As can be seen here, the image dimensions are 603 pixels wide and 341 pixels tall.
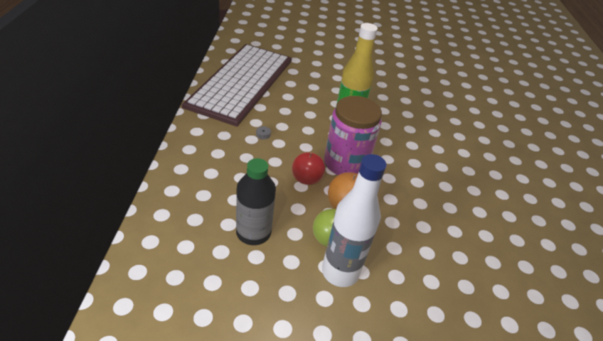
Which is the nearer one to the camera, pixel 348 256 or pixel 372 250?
pixel 348 256

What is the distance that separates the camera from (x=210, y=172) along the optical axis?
81.2 cm

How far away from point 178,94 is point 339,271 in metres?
1.131

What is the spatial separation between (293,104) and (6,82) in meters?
0.538

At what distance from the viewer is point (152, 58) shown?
127.1 cm

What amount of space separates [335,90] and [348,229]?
1.784 feet

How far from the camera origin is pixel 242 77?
1.020m

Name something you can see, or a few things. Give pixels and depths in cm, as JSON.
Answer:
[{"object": "jar", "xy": [352, 133], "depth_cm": 76.4}, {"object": "bottle", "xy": [355, 225], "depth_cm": 57.4}, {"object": "keyboard", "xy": [237, 85], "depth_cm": 99.3}]

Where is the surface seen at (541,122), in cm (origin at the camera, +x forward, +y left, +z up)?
(105.4, -57.0, 11.4)

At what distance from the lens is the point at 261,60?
1083 millimetres

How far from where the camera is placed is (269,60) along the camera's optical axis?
1090 mm

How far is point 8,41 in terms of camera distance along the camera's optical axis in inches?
26.09

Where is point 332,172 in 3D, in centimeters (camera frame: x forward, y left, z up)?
(84.1, -5.9, -0.3)

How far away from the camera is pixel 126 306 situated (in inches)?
24.03

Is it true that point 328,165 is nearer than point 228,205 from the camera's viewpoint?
No

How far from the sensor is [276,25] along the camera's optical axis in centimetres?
126.1

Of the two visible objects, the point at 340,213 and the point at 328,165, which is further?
the point at 328,165

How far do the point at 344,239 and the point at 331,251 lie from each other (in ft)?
0.157
